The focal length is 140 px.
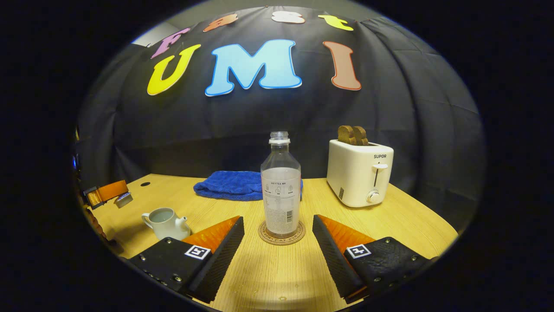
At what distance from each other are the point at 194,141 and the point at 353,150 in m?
0.530

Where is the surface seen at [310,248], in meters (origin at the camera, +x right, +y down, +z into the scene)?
(0.052, 0.163, 0.173)

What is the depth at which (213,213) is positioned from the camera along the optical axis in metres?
0.278

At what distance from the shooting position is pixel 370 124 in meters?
0.442

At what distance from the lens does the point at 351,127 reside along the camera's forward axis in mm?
310

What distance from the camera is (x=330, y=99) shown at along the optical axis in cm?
42.6

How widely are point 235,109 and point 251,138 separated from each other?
130 millimetres

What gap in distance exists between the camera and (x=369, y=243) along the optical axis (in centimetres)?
6.4

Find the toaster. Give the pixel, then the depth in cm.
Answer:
(359, 173), 24.4 cm

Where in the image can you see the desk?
[389, 225]

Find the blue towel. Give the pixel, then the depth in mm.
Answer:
(229, 184), 378 mm

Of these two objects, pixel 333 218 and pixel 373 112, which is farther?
pixel 373 112

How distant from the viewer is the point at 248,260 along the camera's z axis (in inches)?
5.90

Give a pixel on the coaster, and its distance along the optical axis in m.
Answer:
[281, 241], 0.193 m

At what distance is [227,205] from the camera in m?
0.320

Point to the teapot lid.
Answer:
[123, 199]

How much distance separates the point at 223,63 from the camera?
0.377 metres

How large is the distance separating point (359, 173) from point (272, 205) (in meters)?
0.189

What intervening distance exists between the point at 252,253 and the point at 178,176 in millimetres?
561

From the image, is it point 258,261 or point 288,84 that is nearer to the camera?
point 258,261

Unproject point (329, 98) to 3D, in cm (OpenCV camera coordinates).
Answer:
(18.1, -25.0, 42.5)

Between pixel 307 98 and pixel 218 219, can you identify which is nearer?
pixel 218 219
